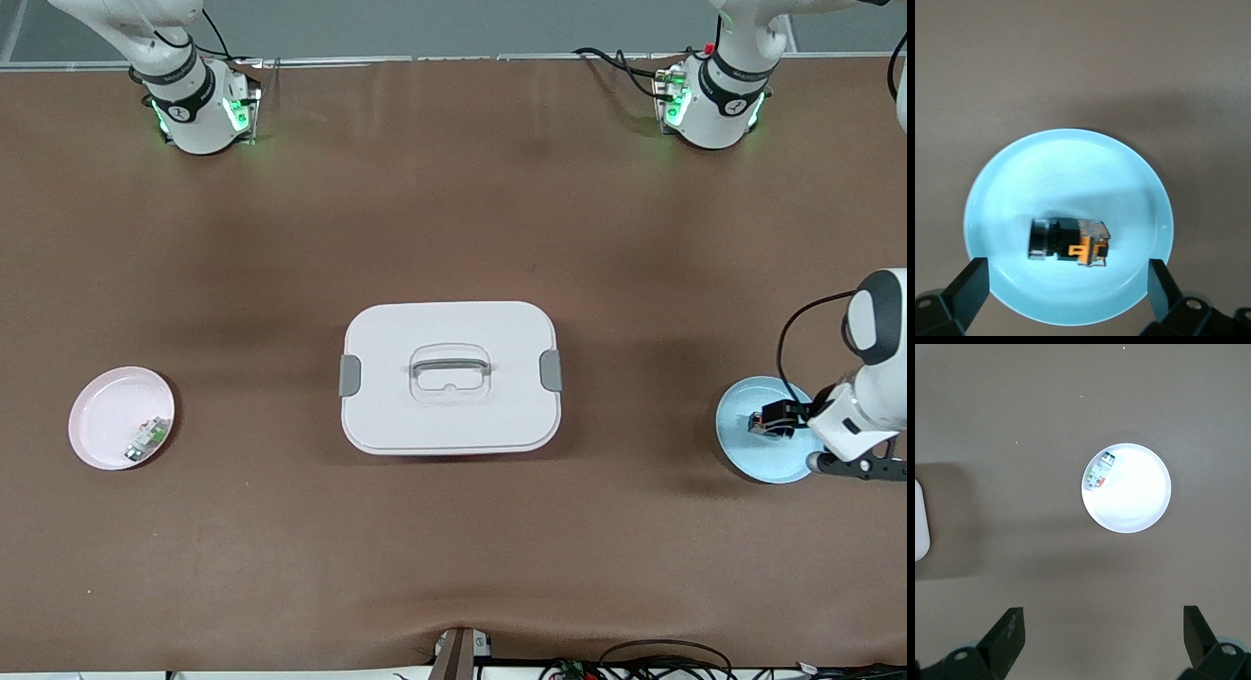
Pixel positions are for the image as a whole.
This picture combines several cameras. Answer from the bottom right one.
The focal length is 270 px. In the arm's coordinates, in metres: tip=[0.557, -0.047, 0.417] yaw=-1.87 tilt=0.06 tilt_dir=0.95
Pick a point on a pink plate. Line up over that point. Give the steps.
Pink plate: at (1134, 508)
Spot straight below the gripper: (1125, 522)
Error right in the picture ≈ 0.019 m
Error up in the picture ≈ 0.028 m
Picture right, in the arm's axes = (cos(yaw), sin(yaw)) = (cos(-1.87), sin(-1.87)) = (-0.295, -0.956)
Picture up, in the arm's axes = (-sin(yaw), cos(yaw)) = (0.956, -0.295)
Move = error right × picture right + error up × picture up = 0.019 × (-0.295, -0.956) + 0.028 × (0.956, -0.295) = (0.021, -0.026) m
Goal = tip + move = (0.557, -0.047) + (0.021, -0.026) = (0.578, -0.073) m
Distance to move = √(0.021² + (-0.026)²) = 0.033 m
Lined up already (within 0.02 m)? 0.033 ≥ 0.02, so no
